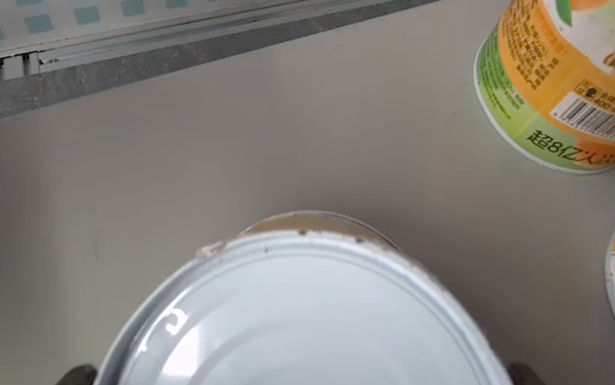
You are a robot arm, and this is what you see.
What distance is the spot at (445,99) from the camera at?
Around 21.4 cm

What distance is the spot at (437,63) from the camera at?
Around 22.1 cm

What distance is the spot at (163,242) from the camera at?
Around 17.4 cm

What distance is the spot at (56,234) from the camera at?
Around 17.0 cm

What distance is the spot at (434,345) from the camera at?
Around 8.7 cm

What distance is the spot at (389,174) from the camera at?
Around 19.6 cm

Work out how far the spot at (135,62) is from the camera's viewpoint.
Around 66.4 cm

